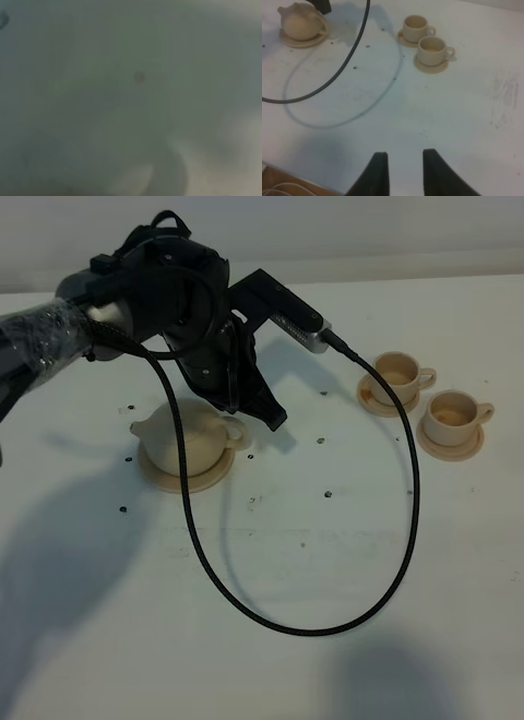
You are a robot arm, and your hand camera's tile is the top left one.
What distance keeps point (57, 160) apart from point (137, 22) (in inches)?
1.81

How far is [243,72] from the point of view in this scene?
139 mm

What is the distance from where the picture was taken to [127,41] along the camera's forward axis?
0.138 metres

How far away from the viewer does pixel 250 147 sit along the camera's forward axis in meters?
0.143

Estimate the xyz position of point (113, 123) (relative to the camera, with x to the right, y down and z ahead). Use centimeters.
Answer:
(-0.5, 0.7, 14.3)

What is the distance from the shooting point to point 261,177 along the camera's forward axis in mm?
145

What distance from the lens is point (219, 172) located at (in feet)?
0.475

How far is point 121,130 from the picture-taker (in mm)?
143

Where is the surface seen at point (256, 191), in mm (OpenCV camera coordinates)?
(34, 25, 145)

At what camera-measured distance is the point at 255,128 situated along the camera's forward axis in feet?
0.466

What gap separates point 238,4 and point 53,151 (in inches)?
2.59

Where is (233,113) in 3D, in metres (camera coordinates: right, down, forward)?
(0.028, 0.004, 0.142)

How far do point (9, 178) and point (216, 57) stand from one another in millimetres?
69

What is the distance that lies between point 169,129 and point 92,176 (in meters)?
0.026

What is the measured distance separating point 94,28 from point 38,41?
0.053 feet

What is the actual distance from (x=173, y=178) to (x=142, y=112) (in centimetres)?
2.1

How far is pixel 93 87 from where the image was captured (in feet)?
0.461

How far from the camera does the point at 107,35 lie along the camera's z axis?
0.137 m
